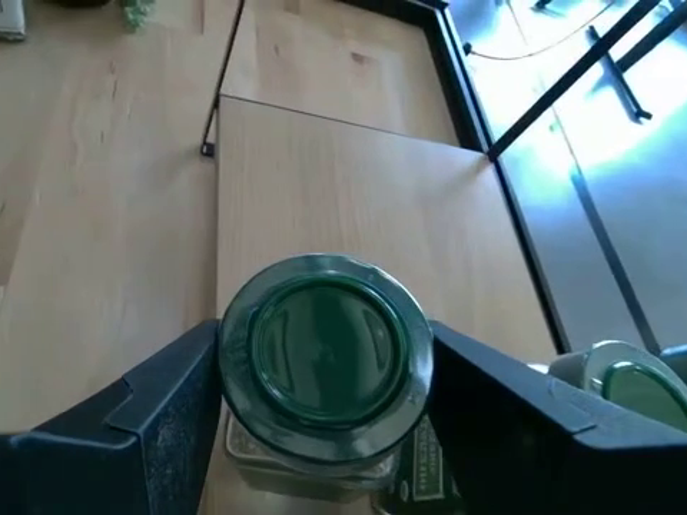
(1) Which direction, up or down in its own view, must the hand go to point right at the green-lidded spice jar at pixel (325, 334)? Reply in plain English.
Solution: The gripper should go up.
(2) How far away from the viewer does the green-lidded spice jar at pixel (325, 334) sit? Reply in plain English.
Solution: I'd say 8.9 cm.
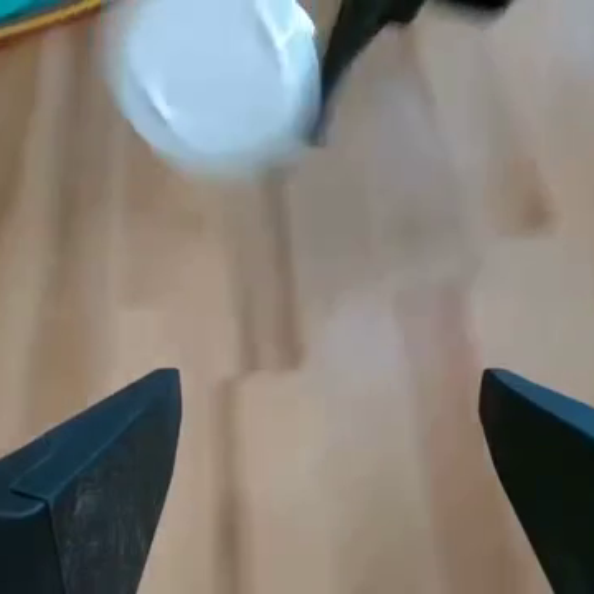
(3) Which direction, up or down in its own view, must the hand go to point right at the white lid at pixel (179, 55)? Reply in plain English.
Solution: The gripper should go up.
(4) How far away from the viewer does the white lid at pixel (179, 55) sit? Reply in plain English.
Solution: I'd say 15.7 cm.
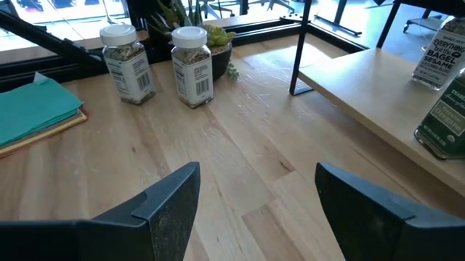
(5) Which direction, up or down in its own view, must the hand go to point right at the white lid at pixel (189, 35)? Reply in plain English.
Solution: The gripper should go up.
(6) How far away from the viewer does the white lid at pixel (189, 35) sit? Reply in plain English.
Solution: I'd say 29.6 cm.
